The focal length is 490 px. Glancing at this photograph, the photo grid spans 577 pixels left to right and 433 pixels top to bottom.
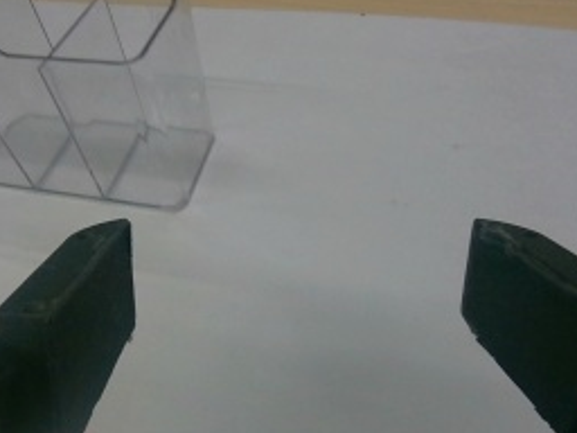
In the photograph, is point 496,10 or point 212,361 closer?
point 212,361

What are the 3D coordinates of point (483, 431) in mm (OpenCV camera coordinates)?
(68, 76, 177)

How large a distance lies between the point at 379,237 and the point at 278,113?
0.333 ft

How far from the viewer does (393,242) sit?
0.23 metres

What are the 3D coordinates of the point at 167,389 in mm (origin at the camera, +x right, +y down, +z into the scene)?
(-47, 67, 187)

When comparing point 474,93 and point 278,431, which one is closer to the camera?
point 278,431

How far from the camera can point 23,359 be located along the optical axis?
0.06 m

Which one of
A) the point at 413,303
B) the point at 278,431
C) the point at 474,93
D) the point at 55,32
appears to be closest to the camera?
the point at 278,431

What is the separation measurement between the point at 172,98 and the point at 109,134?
32 mm

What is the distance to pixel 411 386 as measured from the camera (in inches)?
7.36

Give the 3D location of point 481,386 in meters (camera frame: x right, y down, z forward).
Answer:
(0.071, 0.063, 0.187)

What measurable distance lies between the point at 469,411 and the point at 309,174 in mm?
131

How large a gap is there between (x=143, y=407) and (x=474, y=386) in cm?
12.5

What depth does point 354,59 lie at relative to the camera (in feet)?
1.04

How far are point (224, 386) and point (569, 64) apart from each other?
27.5cm

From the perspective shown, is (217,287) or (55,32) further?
(55,32)

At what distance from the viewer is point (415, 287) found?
0.699 feet

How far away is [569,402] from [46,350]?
0.07 metres

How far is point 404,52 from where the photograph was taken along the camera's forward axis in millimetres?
318

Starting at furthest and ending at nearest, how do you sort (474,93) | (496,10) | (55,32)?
1. (496,10)
2. (474,93)
3. (55,32)

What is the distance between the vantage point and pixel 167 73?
0.671ft

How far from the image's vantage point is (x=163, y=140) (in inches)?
8.36

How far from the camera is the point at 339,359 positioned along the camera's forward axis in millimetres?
194
